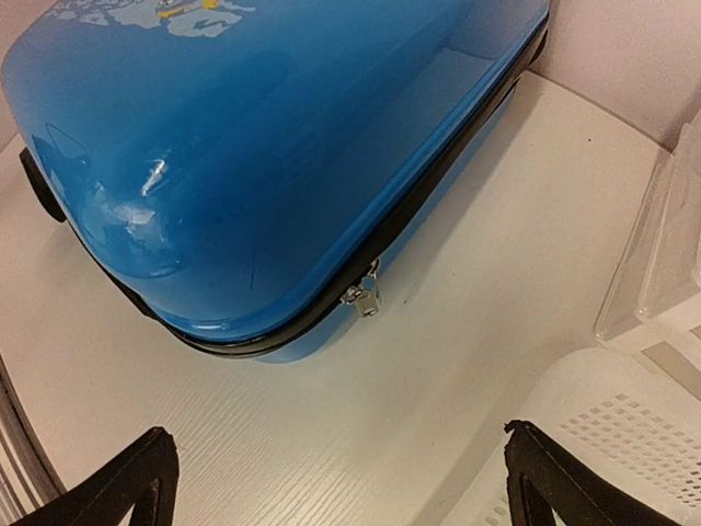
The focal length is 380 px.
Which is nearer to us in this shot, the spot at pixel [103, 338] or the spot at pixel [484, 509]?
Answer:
spot at pixel [484, 509]
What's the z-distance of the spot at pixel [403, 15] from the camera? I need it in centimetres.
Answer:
15
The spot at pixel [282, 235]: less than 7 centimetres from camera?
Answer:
No
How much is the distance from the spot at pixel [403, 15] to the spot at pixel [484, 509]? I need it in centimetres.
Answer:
32
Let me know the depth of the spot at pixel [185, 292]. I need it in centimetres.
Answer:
13
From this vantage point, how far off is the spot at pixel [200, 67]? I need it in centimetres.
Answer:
12
